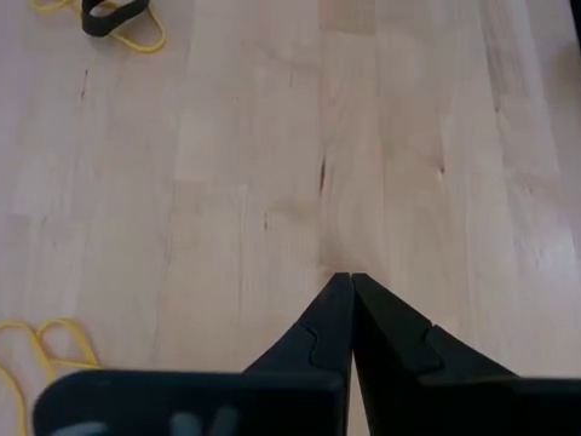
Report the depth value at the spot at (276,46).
29.6 cm
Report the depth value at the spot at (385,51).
30.7 cm
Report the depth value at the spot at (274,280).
24.2 cm
